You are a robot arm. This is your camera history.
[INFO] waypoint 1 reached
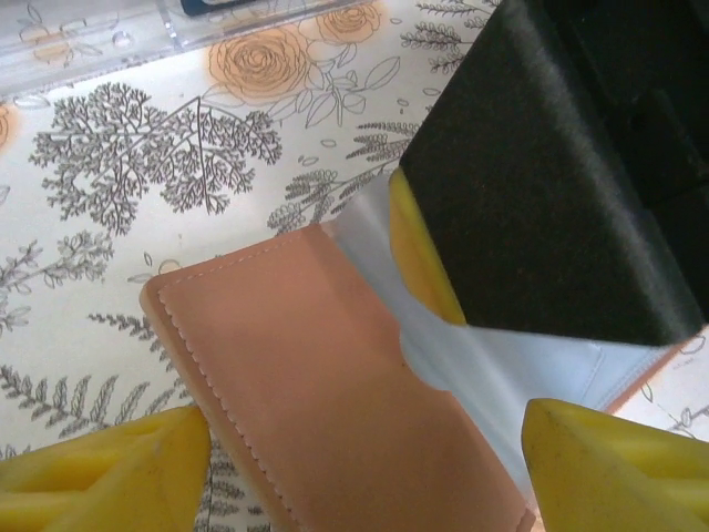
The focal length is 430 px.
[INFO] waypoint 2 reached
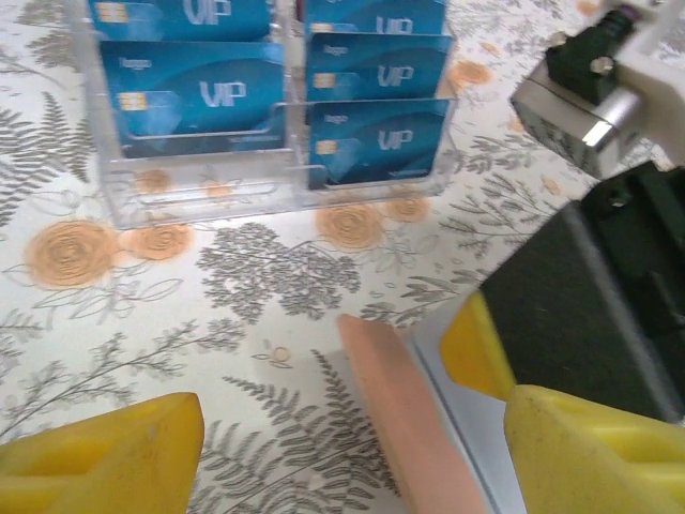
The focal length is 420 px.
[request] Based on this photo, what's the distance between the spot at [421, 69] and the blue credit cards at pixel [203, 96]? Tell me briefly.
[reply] I get 12.6 centimetres.
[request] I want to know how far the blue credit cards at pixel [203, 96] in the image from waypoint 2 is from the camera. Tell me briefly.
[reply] That's 21.0 centimetres.
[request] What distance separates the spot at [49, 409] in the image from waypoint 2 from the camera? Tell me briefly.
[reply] The depth is 17.1 centimetres.
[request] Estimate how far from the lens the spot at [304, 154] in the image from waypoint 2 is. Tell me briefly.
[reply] Roughly 23.8 centimetres.
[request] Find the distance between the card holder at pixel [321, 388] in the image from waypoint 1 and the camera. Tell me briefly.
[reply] That's 11.0 centimetres.
